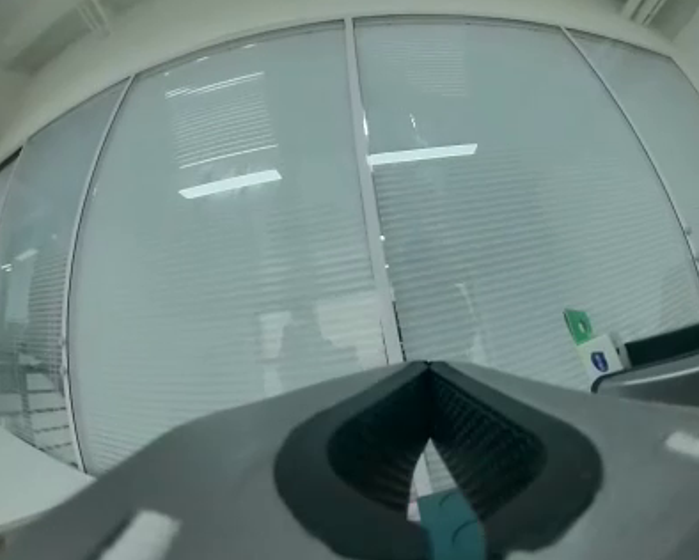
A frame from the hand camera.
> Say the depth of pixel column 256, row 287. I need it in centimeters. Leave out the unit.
64.6
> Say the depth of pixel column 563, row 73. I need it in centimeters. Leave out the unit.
61.4
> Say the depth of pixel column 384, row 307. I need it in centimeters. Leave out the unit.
59.2
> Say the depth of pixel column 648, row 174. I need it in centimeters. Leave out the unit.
50.3
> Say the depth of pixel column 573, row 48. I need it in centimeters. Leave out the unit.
62.4
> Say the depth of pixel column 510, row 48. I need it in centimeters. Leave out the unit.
66.7
